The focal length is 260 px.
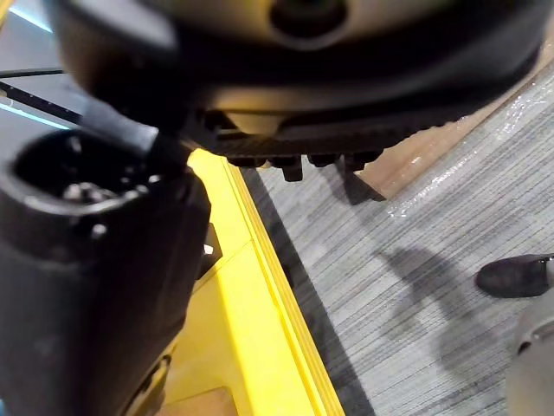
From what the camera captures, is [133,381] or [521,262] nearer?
[133,381]

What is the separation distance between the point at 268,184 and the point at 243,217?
310 mm

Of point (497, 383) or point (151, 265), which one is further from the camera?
point (497, 383)

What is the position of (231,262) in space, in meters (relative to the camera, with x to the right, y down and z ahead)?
(-0.126, 0.118, 0.636)

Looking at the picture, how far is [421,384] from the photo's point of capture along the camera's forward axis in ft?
1.774

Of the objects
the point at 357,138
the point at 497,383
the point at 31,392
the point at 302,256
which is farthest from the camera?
the point at 302,256

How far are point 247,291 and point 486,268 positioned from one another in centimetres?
48.8

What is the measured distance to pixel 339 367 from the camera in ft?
2.132

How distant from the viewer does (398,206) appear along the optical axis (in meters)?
0.641

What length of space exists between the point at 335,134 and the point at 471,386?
2.122 feet

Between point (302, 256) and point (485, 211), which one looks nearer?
point (485, 211)

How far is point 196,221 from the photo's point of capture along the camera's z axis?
65 mm

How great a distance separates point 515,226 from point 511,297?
0.134 m

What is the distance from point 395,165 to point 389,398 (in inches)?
20.10

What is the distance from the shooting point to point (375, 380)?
59.6cm

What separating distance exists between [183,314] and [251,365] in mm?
541

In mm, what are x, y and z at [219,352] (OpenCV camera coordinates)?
(-145, 314, 597)

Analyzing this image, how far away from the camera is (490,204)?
532mm

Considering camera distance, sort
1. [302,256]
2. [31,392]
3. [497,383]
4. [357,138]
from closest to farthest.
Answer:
[31,392]
[357,138]
[497,383]
[302,256]

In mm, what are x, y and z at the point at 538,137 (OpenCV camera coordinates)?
(497, -150, 503)

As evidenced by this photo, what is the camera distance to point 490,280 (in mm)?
499

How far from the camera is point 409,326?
0.575m

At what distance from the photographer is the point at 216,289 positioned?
0.646 meters
